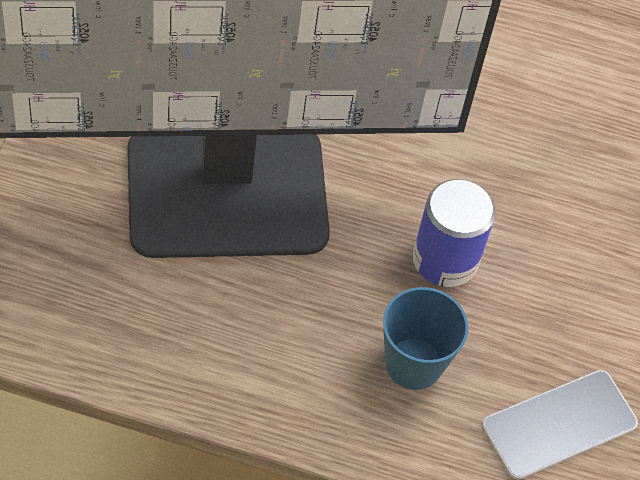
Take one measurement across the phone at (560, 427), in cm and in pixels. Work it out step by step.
Physical size ≈ 7.5 cm
Edge pixels: (546, 392), (573, 456)
Size in pixels = √((573 - 546)² + (456 - 392)²) = 69 px
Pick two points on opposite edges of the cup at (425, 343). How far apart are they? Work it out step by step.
Physical size ≈ 10.6 cm
Edge pixels: (425, 287), (425, 387)
Size in pixels = 387 - 287 = 100 px
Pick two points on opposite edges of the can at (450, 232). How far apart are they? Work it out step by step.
Physical size ≈ 7.3 cm
Edge pixels: (420, 224), (486, 242)
Size in pixels = √((486 - 420)² + (242 - 224)²) = 68 px
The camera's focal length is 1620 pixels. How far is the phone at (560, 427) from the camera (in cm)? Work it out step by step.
Depth = focal length × physical size / size in pixels = 1620 × 7.5 / 69 = 176.1 cm
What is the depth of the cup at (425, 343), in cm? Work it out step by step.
Depth = focal length × physical size / size in pixels = 1620 × 10.6 / 100 = 171.7 cm
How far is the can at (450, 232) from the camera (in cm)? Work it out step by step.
Depth = focal length × physical size / size in pixels = 1620 × 7.3 / 68 = 173.9 cm
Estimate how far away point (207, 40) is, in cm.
158.0
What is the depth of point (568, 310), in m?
1.776
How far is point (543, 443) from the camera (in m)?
1.678
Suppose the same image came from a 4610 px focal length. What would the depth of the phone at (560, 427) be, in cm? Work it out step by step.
Depth = focal length × physical size / size in pixels = 4610 × 7.5 / 69 = 501.1 cm
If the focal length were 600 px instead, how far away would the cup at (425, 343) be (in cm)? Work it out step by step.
Depth = focal length × physical size / size in pixels = 600 × 10.6 / 100 = 63.6 cm
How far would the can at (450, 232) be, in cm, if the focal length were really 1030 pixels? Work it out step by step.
Depth = focal length × physical size / size in pixels = 1030 × 7.3 / 68 = 110.6 cm
